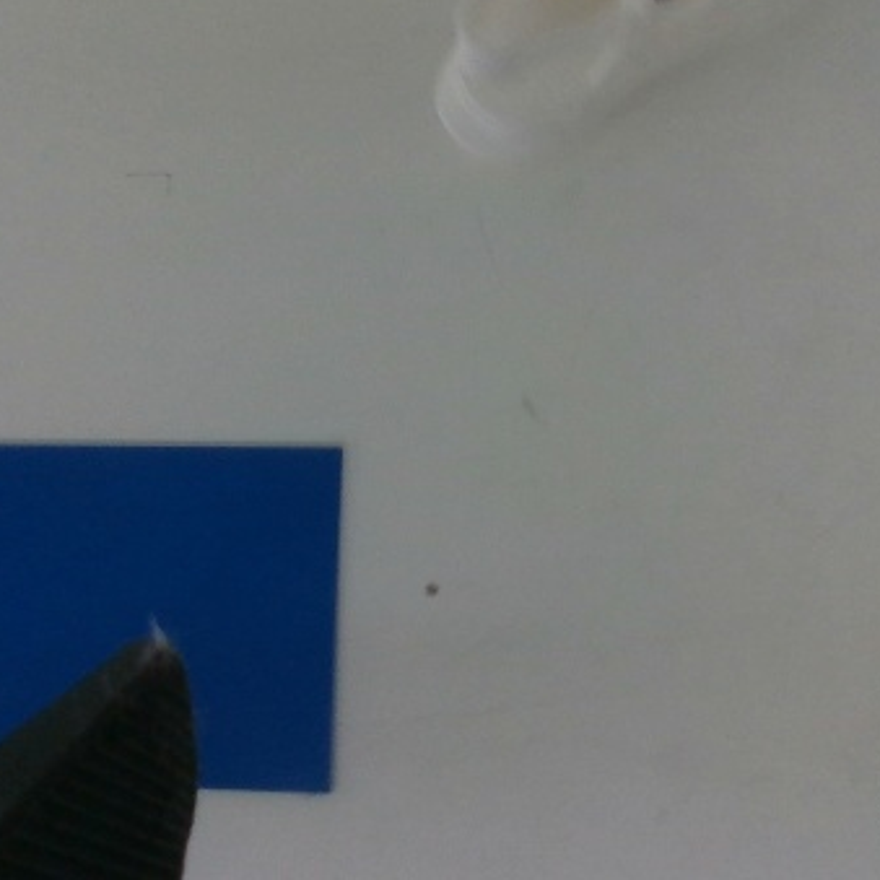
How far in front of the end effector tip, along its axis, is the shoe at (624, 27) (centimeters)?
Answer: 28cm
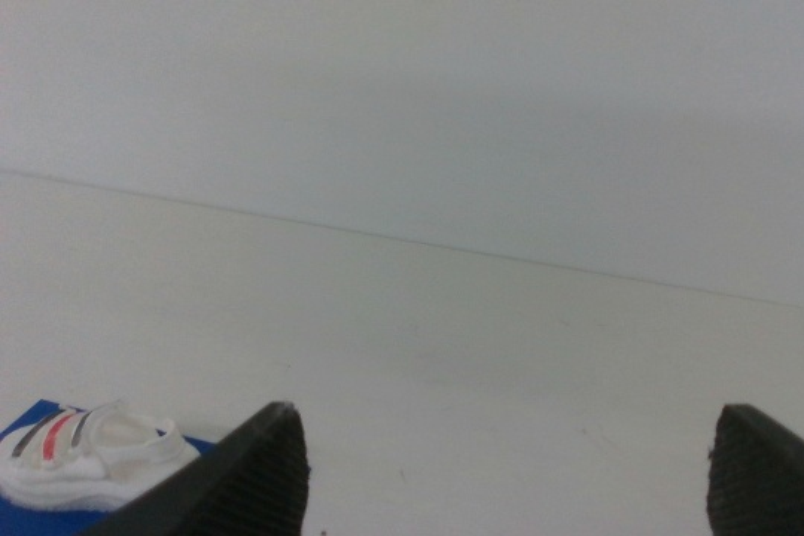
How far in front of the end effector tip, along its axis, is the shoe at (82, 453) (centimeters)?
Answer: 21cm
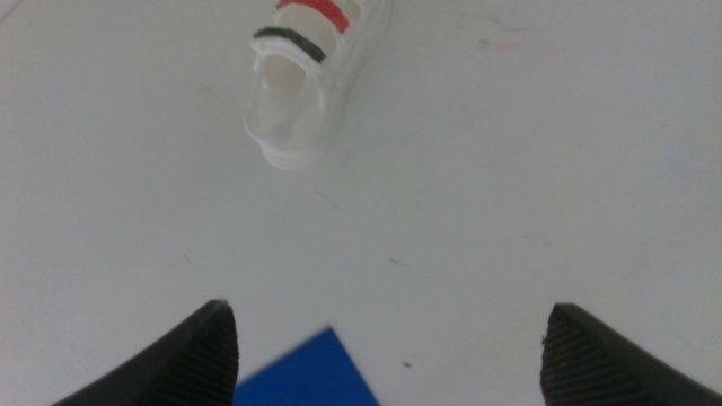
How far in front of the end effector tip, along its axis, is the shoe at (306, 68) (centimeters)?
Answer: 17cm
